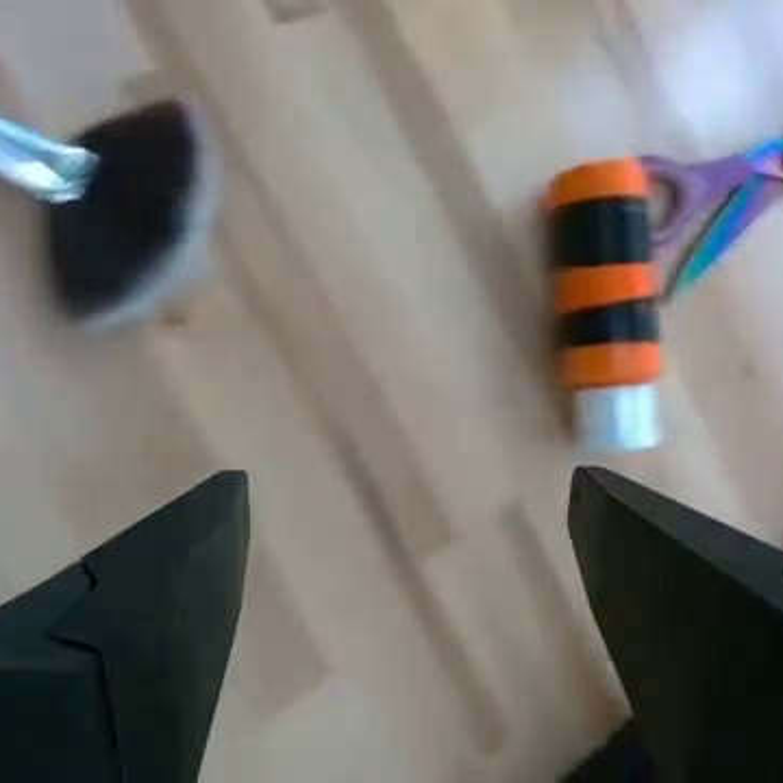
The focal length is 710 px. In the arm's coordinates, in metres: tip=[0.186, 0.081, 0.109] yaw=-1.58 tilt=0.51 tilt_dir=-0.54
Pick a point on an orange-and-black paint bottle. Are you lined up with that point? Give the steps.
Orange-and-black paint bottle: pixel (597, 194)
Going straight down, the gripper lands at: (288, 472)
Error right in the image ≈ 0.101 m
Error up in the image ≈ 0.094 m
Image right, in the arm's axes = (cos(yaw), sin(yaw)) = (cos(-1.58), sin(-1.58)) = (-0.009, -1.000)
Image up, in the arm's axes = (-sin(yaw), cos(yaw)) = (1.000, -0.009)
Move = error right × image right + error up × image up = 0.101 × (-0.009, -1.000) + 0.094 × (1.000, -0.009) = (0.093, -0.102) m
New position = tip + move = (0.186, 0.081) + (0.093, -0.102) = (0.279, -0.021) m
Length of the move = √(0.093² + (-0.102)²) = 0.138 m
Lined up (within 0.02 m)? 0.138 ≥ 0.02, so no
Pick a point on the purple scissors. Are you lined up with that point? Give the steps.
Purple scissors: pixel (738, 183)
Going straight down, the gripper lands at: (288, 472)
Error right in the image ≈ 0.189 m
Error up in the image ≈ 0.117 m
Image right, in the arm's axes = (cos(yaw), sin(yaw)) = (cos(-1.58), sin(-1.58)) = (-0.009, -1.000)
Image up, in the arm's axes = (-sin(yaw), cos(yaw)) = (1.000, -0.009)
Move = error right × image right + error up × image up = 0.189 × (-0.009, -1.000) + 0.117 × (1.000, -0.009) = (0.115, -0.190) m
New position = tip + move = (0.186, 0.081) + (0.115, -0.190) = (0.301, -0.109) m
Length of the move = √(0.115² + (-0.190)²) = 0.222 m
Lined up (within 0.02 m)? 0.222 ≥ 0.02, so no
